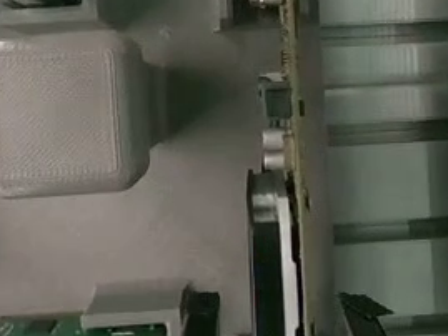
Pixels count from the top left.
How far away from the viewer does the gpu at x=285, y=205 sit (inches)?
Roughly 7.2 inches
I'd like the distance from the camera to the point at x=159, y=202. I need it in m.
Roughly 0.261 metres
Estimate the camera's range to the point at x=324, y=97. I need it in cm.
Roughly 25.9 centimetres
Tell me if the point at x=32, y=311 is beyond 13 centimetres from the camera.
Yes
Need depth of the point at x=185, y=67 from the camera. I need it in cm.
Roughly 25.5 centimetres
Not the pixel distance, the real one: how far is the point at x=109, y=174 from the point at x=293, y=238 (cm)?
Roughly 8.0 centimetres
